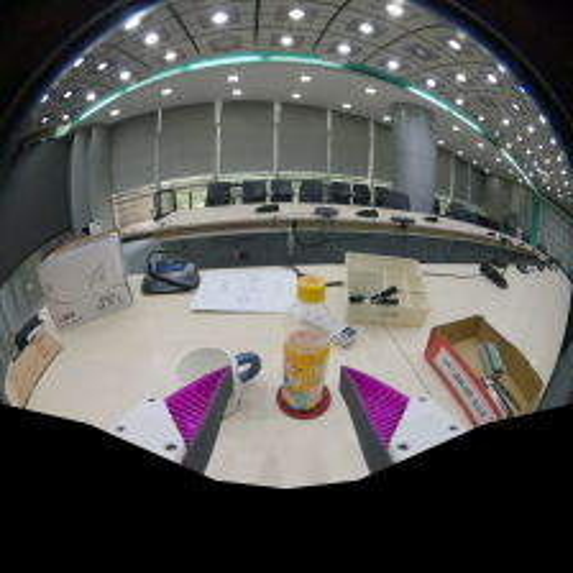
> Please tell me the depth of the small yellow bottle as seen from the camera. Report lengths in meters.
0.25
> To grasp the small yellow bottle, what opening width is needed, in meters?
0.05
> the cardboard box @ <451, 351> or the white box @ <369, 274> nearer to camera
cardboard box
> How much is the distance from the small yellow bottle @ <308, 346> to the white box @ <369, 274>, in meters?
0.37
